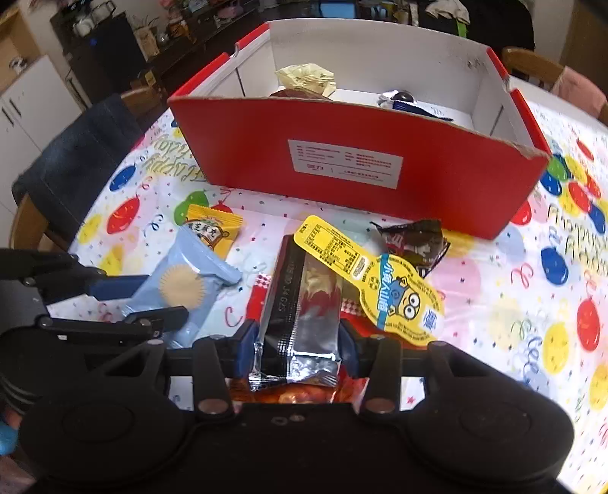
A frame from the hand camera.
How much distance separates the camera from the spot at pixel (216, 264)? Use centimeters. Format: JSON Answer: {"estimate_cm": 20.7}
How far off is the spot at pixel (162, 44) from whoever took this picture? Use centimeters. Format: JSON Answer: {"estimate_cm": 182.0}
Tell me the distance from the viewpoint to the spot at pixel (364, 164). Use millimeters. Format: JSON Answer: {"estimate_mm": 186}
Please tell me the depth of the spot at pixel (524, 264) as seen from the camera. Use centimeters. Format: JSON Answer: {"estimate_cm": 19.2}
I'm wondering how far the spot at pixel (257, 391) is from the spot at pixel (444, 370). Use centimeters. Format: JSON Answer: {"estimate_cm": 9.2}
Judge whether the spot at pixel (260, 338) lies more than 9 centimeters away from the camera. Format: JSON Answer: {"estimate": true}
